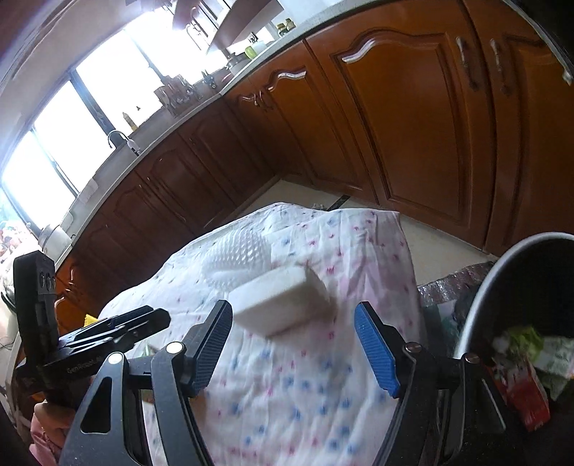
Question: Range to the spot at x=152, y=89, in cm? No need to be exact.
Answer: The spot at x=152, y=89 sits about 121 cm away.

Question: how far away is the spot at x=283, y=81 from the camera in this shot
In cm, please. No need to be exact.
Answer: Its depth is about 64 cm.

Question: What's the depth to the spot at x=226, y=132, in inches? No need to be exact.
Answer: Looks like 47 in.

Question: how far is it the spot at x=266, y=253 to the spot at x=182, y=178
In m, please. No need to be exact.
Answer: 1.24 m or so.

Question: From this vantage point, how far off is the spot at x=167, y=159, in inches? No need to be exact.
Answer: I'd say 43 in.

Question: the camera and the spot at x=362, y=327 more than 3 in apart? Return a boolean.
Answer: true

